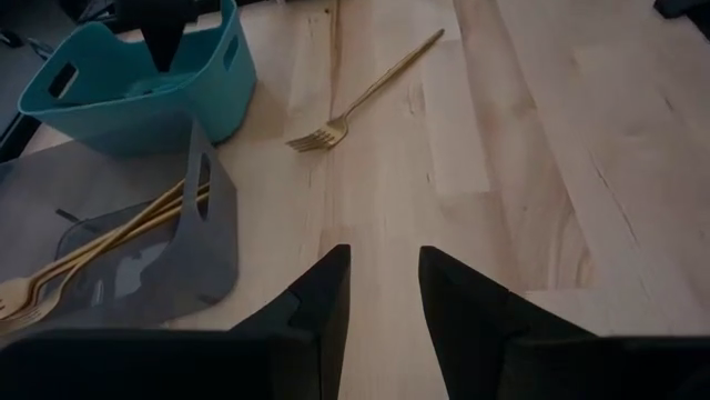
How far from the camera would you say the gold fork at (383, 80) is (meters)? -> I'd say 0.356 meters.
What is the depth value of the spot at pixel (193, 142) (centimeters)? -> It's roughly 25.4 centimeters from the lens.
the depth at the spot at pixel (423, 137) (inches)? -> Its depth is about 12.1 inches.
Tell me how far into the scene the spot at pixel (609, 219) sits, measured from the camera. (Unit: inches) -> It's roughly 9.3 inches from the lens.
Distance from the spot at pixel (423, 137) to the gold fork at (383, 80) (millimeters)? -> I get 86 millimeters.
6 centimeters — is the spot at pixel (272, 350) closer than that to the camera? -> Yep.
